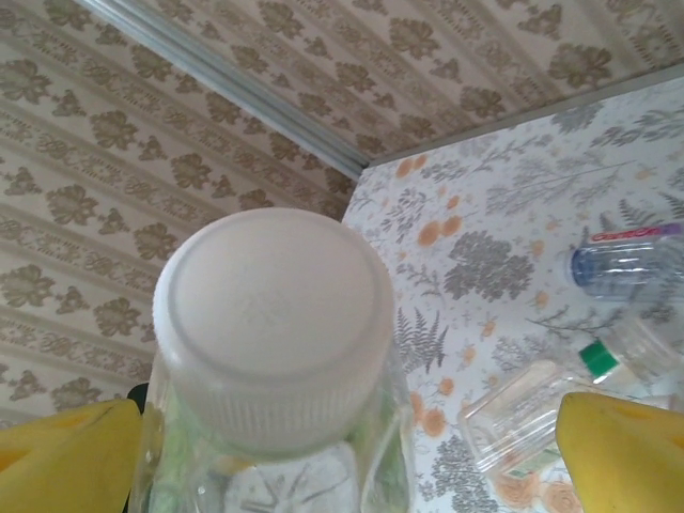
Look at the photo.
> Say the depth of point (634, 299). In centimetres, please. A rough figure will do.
33
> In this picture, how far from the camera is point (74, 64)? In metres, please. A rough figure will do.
0.66
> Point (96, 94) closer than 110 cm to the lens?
yes
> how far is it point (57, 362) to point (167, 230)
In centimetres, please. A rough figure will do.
27
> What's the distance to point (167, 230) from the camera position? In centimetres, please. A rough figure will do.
73
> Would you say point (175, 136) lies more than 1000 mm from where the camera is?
no
